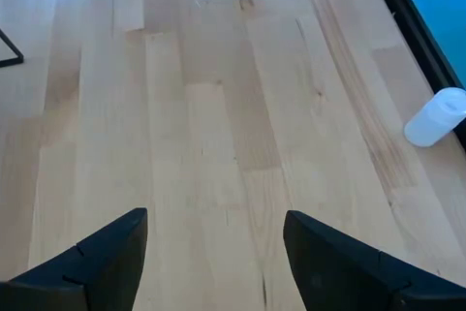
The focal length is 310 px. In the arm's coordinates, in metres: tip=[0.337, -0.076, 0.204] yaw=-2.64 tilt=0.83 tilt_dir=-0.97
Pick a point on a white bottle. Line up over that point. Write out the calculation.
White bottle: pixel (437, 116)
Where the gripper would land: (224, 292)
Offset right in the image: about 0.206 m
Offset up in the image: about 0.146 m
Image right, in the arm's axes = (cos(yaw), sin(yaw)) = (cos(-2.64), sin(-2.64)) = (-0.877, -0.481)
Image up, in the arm's axes = (-sin(yaw), cos(yaw)) = (0.481, -0.877)
Move = offset right * image right + offset up * image up = 0.206 * (-0.877, -0.481) + 0.146 * (0.481, -0.877) = (-0.110, -0.227) m
New position = tip + move = (0.337, -0.076) + (-0.110, -0.227) = (0.227, -0.303) m
Distance to move = sqrt((-0.110)^2 + (-0.227)^2) = 0.252 m
Lined up before the move (within 0.02 m)? 0.252 >= 0.02, so no
